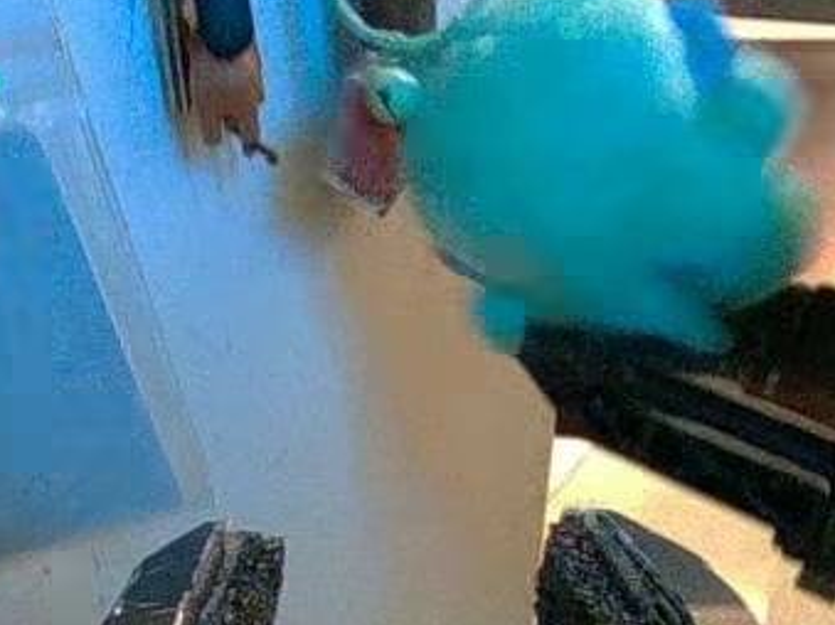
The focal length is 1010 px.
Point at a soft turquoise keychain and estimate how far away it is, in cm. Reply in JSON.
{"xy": [597, 136], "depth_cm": 20.2}
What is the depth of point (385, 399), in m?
0.341
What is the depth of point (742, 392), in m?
0.212
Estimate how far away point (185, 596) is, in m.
0.091
